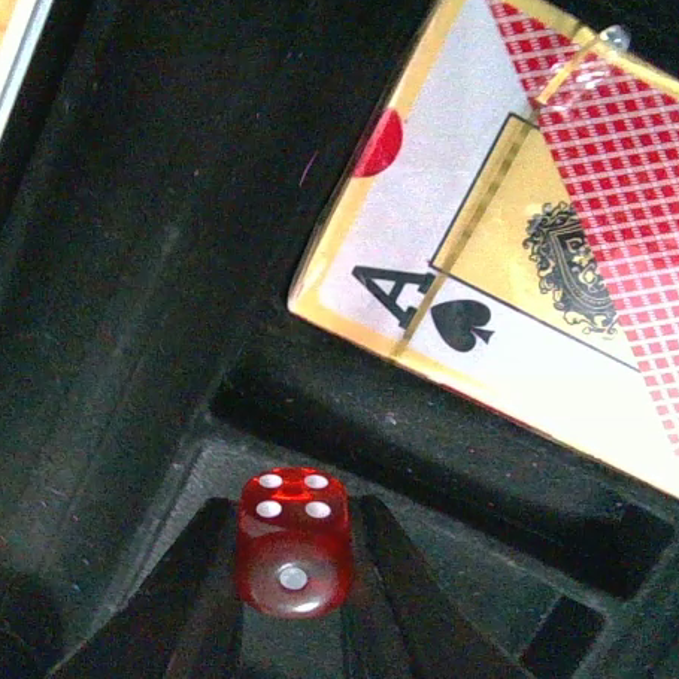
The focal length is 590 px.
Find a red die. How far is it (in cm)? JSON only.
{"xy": [294, 555], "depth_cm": 8.1}
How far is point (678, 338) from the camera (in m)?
0.108
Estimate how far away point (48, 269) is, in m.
0.122
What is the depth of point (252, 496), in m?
0.089
